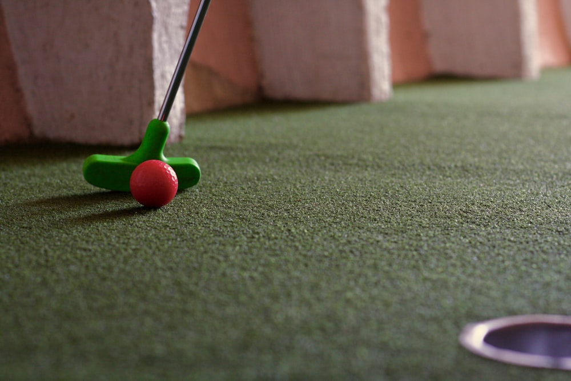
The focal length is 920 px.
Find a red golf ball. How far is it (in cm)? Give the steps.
Pixel: (153, 183)
Opposite edges: (132, 172), (175, 195)
Apparent size = sqrt((175 - 132)^2 + (195 - 172)^2) = 49 px
True size ≈ 4.3 cm
Distance from the camera = focal length * true size / apparent size = 920 * 4.3 / 49 = 80.7 cm
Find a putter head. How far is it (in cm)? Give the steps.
Pixel: (127, 164)
Opposite edges: (83, 171), (193, 159)
Apparent size = sqrt((193 - 83)^2 + (171 - 159)^2) = 111 px
True size ≈ 10.4 cm
Distance from the camera = focal length * true size / apparent size = 920 * 10.4 / 111 = 86.2 cm
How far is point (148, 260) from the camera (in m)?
0.701
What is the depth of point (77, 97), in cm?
110.0
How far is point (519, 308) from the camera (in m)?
0.626
